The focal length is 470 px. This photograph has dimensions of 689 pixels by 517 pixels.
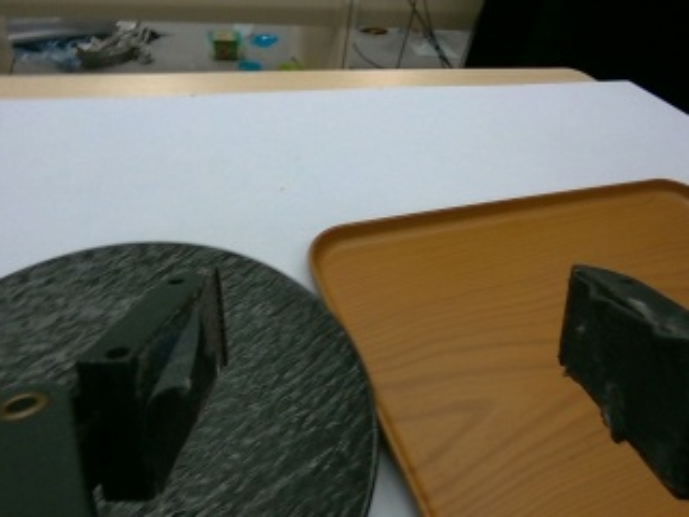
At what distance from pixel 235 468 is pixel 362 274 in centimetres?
13.7

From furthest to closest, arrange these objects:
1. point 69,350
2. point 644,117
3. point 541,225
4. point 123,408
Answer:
point 644,117 → point 541,225 → point 69,350 → point 123,408

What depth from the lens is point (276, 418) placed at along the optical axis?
8.66 inches

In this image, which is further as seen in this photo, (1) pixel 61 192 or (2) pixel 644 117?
(2) pixel 644 117

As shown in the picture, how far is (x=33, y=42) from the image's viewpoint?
190.7cm

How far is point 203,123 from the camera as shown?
0.415m

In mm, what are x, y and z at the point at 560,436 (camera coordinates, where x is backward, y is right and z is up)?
(-232, 110, -90)

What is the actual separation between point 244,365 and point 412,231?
15.6 cm

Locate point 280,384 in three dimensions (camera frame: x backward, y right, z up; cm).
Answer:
(-23.3, -3.1, -6.2)

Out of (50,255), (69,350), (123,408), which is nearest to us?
(123,408)

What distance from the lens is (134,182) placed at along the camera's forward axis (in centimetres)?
34.3

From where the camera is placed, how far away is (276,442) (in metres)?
0.212

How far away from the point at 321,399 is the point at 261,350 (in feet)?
0.139

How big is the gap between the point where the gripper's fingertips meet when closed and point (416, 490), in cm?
12.6

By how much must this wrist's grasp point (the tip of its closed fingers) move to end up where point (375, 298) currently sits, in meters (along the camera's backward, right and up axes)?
(-0.170, 0.006, -0.017)

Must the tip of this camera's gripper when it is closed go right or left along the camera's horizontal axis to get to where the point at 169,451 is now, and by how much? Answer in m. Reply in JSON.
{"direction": "left", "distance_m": 0.040}

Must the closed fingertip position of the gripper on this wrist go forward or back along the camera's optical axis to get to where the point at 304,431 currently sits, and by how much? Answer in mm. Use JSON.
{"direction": "forward", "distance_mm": 103}

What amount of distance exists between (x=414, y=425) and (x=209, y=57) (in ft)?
7.227

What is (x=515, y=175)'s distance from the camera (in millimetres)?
423

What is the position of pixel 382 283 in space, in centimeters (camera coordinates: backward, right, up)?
(-29.3, 2.4, -1.6)

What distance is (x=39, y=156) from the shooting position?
13.74 inches

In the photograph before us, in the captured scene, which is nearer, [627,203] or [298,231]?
[298,231]

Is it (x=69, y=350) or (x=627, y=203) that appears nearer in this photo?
(x=69, y=350)

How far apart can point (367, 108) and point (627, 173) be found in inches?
10.50

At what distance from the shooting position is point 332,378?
0.774 feet

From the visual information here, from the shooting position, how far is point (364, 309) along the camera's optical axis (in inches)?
10.89

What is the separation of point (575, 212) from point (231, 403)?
31.2 cm
